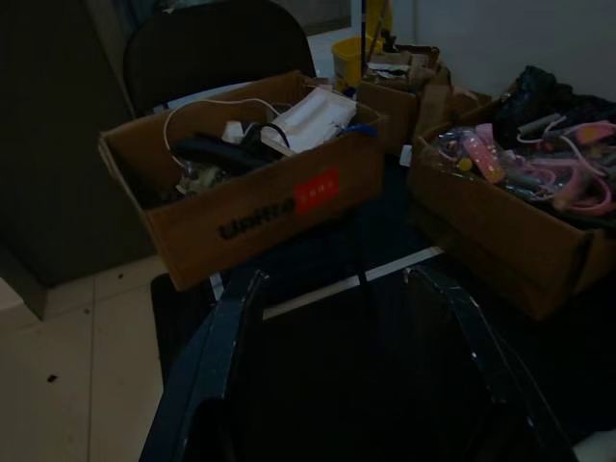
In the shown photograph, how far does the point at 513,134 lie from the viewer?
102.2cm

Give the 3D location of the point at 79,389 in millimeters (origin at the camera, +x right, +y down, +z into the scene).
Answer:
(-591, 405, 997)

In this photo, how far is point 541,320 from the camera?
3.118ft

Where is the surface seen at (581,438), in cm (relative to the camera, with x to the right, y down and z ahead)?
(51.8, 40.1, 75.7)

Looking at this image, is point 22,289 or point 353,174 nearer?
point 353,174

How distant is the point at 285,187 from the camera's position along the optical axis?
0.666 m

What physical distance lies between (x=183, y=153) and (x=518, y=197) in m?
0.716

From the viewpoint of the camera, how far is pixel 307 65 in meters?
0.912

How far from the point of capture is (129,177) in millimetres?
815

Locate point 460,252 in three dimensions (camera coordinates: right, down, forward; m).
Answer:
(0.415, 0.063, 1.103)

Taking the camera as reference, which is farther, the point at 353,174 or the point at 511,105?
the point at 511,105

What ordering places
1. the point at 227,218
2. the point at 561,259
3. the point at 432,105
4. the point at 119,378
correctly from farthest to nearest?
1. the point at 432,105
2. the point at 119,378
3. the point at 561,259
4. the point at 227,218

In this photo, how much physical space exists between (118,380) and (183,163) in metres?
0.620

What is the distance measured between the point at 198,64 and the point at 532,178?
0.780 m

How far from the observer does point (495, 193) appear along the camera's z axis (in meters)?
0.896

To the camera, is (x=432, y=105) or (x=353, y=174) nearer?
(x=353, y=174)

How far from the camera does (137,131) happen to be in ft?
2.579

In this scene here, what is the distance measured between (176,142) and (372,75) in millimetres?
983

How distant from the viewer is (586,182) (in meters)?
0.846

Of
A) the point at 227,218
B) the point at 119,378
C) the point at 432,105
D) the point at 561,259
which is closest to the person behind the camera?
the point at 227,218

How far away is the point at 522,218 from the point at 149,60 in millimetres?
875

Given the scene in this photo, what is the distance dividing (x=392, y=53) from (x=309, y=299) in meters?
0.942

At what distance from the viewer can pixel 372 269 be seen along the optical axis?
1.168 meters
